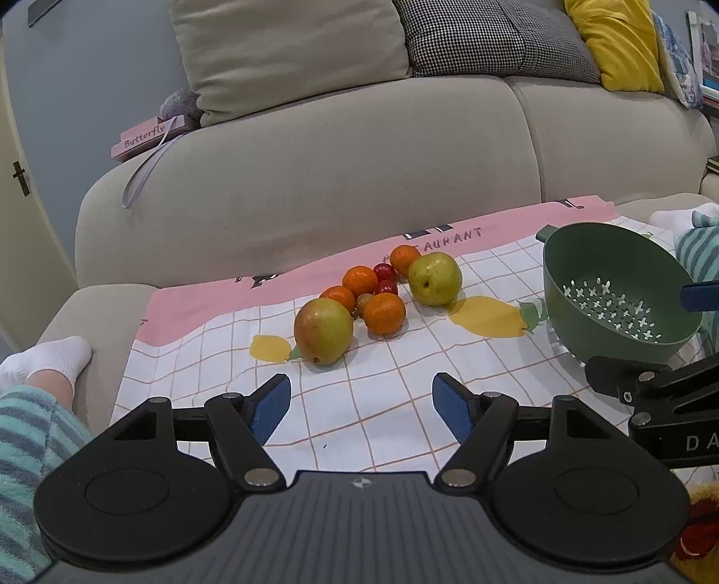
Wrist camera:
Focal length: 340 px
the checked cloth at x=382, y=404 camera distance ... 0.283 metres.
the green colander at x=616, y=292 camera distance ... 0.336 metres.
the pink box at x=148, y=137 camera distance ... 0.519 metres.
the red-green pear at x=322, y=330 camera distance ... 0.327 metres.
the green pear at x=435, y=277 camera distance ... 0.357 metres.
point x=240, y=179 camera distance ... 0.509 metres.
